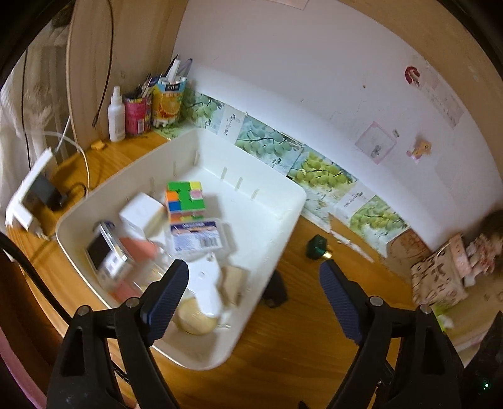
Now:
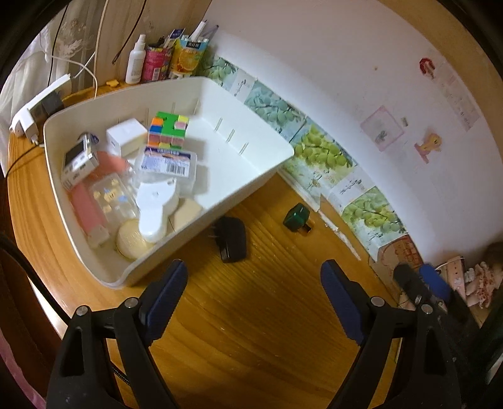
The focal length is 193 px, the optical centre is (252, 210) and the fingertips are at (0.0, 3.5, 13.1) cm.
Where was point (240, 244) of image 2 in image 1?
[280, 289]
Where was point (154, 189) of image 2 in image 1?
[198, 269]
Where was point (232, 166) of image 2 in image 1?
[251, 215]
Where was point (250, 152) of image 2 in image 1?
[262, 196]
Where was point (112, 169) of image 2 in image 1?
[144, 255]
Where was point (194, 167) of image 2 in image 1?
[223, 234]
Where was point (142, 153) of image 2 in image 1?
[169, 234]
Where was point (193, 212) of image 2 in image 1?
[238, 277]
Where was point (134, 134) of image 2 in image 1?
[150, 212]
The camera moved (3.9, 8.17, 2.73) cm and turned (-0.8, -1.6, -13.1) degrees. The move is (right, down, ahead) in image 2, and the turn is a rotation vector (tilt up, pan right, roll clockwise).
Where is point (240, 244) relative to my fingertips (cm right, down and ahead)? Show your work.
In image 1: (280, 289)
Lens distortion: too large to triangulate
Depth ≈ 24.2 cm
Right of the camera = (x − centre x) × depth / focal length = (240 − 252) × 24.2 / 193 = -1.5 cm
Down from the camera = (y − centre y) × depth / focal length = (244 − 210) × 24.2 / 193 = 4.3 cm
Offset = (right, down, depth) − fingertips = (-1.5, 4.3, 24.2) − (0.0, 3.5, 13.1) = (-1.5, 0.8, 11.1) cm
Between the fingers? no
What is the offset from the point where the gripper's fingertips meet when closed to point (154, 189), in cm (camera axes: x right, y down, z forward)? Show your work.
In image 1: (198, 269)
Lens distortion: too large to triangulate
Depth ≈ 21.3 cm
Right of the camera ≈ -11.9 cm
Down from the camera ≈ -2.6 cm
Offset = (right, down, depth) − fingertips = (-11.9, -2.6, 21.3) − (0.0, 3.5, 13.1) = (-11.9, -6.1, 8.2) cm
Between the fingers? no
